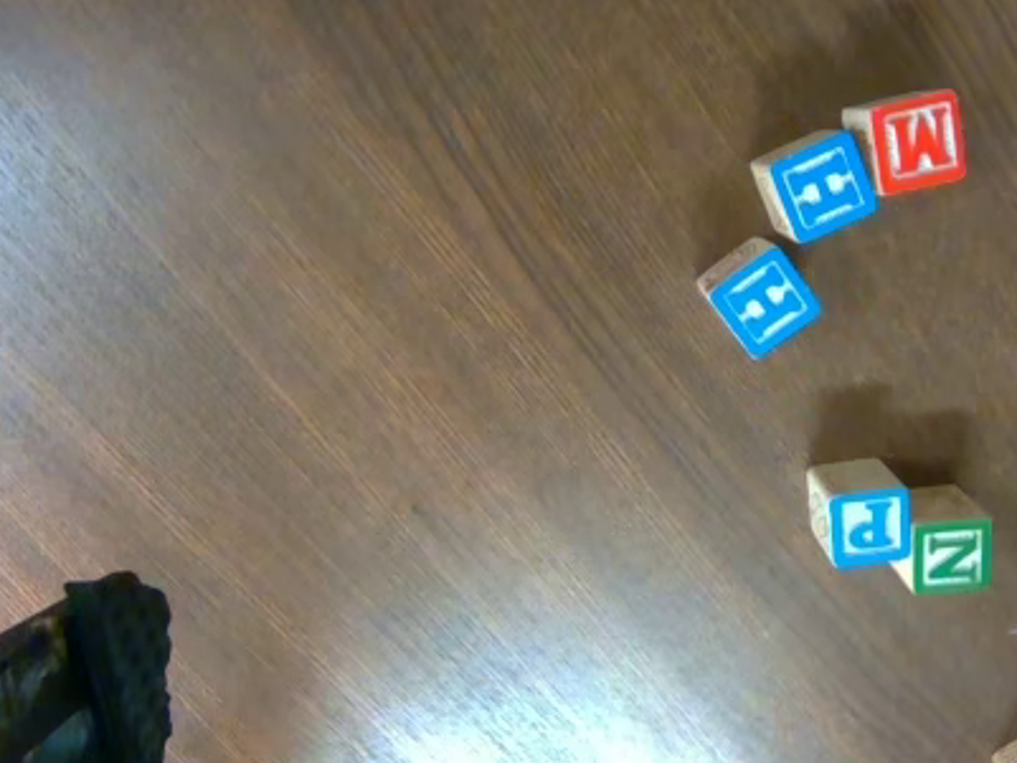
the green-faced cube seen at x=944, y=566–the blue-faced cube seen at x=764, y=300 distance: 0.13 m.
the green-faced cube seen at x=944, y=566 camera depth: 0.31 m.
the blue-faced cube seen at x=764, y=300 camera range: 0.29 m.
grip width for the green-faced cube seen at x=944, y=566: 0.03 m.
